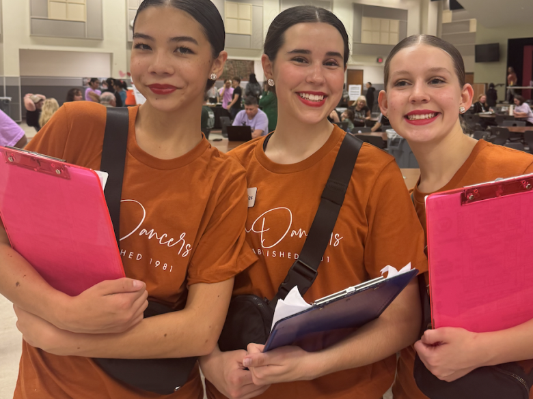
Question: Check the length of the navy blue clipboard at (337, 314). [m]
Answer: Somewhere around 0.279 metres.

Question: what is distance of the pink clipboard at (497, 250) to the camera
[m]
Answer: I'd estimate 1.083 metres.

